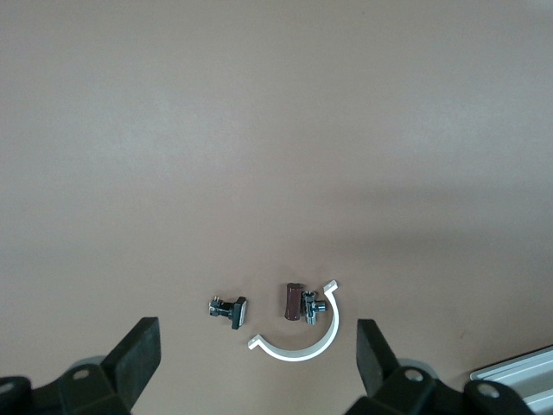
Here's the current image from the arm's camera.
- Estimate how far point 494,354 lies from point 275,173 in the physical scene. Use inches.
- 21.4 inches
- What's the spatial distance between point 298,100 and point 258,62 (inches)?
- 3.6 inches
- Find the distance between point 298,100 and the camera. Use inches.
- 22.3 inches
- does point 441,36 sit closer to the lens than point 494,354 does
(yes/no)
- yes
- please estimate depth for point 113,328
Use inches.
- 24.6 inches
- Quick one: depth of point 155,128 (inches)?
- 22.5 inches
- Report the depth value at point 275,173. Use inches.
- 23.0 inches
